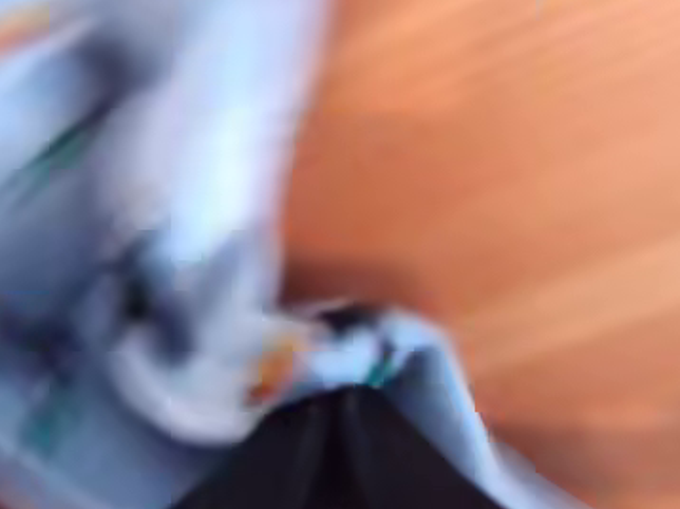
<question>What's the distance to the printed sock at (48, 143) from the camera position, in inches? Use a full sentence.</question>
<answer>Measured from the camera, the printed sock at (48, 143) is 4.5 in away.</answer>
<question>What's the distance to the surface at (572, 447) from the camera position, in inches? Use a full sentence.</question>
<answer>Measured from the camera, the surface at (572, 447) is 5.5 in away.</answer>
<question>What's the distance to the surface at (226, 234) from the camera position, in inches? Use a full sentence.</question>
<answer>Measured from the camera, the surface at (226, 234) is 4.5 in away.</answer>
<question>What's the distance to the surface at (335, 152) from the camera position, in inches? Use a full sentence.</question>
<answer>Measured from the camera, the surface at (335, 152) is 4.9 in away.</answer>
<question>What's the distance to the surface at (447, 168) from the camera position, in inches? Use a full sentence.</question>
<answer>Measured from the camera, the surface at (447, 168) is 4.9 in away.</answer>
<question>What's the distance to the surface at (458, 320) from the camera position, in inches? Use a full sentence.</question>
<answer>Measured from the camera, the surface at (458, 320) is 5.2 in away.</answer>
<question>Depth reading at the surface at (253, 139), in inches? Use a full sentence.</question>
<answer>The camera sees the surface at (253, 139) at a depth of 4.6 in.</answer>
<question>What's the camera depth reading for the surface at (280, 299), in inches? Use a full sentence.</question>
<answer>The scene depth at the surface at (280, 299) is 5.3 in.</answer>
